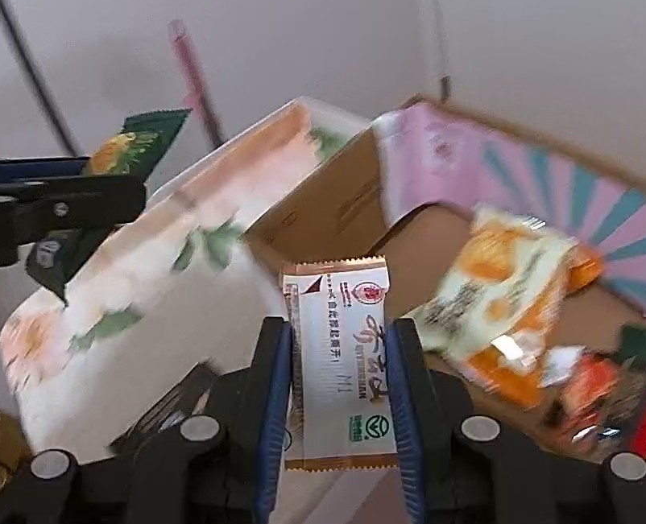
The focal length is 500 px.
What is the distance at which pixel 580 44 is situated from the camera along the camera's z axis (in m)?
0.969

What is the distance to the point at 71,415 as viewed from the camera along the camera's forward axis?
1.106 feet

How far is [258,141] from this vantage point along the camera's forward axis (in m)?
0.481

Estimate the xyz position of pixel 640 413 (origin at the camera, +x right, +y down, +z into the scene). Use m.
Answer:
(0.172, 0.088, 0.223)

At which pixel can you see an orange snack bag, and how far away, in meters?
[503,297], 0.280 meters

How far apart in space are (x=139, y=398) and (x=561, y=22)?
1.143 metres

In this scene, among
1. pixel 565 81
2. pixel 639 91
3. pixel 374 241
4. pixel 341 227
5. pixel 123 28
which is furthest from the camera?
pixel 565 81

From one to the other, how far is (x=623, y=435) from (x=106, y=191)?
0.899 feet

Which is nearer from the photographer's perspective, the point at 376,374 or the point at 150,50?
the point at 376,374

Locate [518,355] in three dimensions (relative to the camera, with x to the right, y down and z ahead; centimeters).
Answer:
(11.0, 5.5, 26.2)

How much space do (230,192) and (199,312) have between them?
0.142m

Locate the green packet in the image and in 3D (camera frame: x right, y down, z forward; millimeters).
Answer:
(137,144), at (-74, -46, 184)

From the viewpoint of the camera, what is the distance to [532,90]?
1.170 metres

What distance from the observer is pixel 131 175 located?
16.6cm

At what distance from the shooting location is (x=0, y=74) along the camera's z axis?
63.4cm

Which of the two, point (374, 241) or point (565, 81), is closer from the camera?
point (374, 241)

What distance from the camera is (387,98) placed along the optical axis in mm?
1328

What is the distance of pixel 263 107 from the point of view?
105.7 cm

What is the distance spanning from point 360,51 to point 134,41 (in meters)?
0.605
